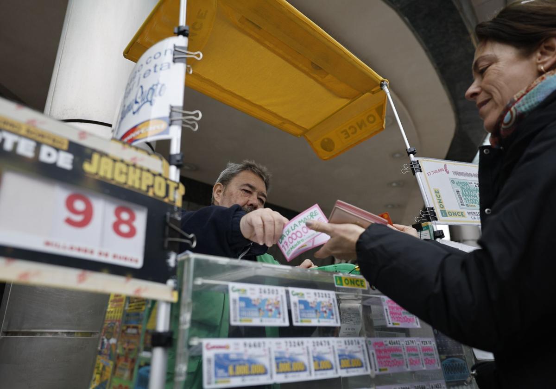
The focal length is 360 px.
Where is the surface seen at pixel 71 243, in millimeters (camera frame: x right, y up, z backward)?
(-416, -99, -729)

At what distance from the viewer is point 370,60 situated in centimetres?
441

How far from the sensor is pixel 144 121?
1049 mm

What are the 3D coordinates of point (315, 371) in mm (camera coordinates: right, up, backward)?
(99, -466, -952)

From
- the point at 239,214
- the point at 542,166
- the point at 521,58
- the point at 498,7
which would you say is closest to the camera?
the point at 542,166

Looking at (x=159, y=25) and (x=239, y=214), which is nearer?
(x=239, y=214)

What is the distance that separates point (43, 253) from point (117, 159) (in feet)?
0.85

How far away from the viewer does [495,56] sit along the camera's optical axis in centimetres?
113

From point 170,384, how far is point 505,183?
3.59ft

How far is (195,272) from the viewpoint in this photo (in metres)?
0.91

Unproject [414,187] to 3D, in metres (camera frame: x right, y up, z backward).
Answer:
(2.84, 0.14, -7.51)

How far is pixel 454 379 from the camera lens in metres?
1.27

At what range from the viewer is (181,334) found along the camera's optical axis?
0.84 metres

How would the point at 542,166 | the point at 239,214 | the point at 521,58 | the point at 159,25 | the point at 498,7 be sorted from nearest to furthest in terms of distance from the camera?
the point at 542,166, the point at 521,58, the point at 239,214, the point at 159,25, the point at 498,7

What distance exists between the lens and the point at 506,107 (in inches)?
40.1

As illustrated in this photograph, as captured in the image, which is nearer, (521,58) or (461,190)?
(521,58)

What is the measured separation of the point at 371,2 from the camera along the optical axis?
366 cm

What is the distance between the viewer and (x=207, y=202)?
281 inches

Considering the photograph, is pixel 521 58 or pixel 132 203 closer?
pixel 132 203

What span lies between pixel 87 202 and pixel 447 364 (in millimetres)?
1274

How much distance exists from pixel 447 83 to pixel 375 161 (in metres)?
1.92

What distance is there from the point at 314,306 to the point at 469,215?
1461 millimetres

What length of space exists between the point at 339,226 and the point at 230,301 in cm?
38
